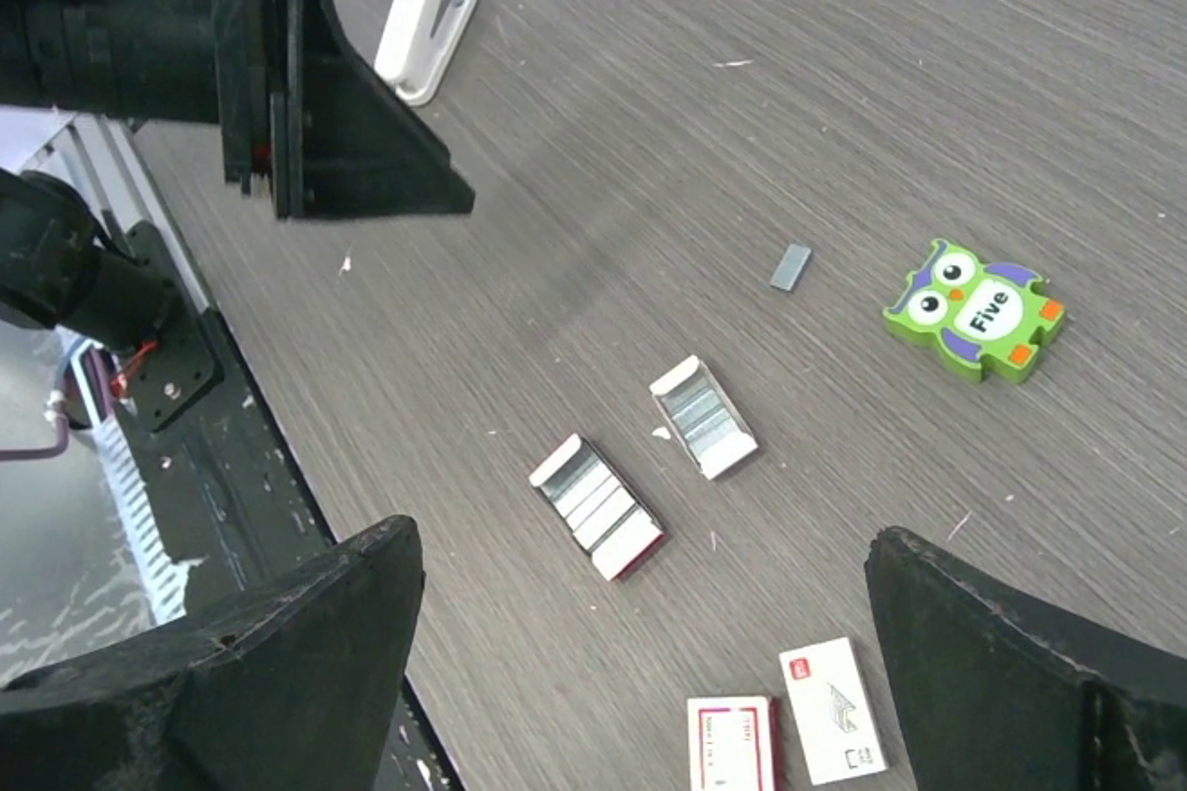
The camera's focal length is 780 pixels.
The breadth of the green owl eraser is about 7 cm.
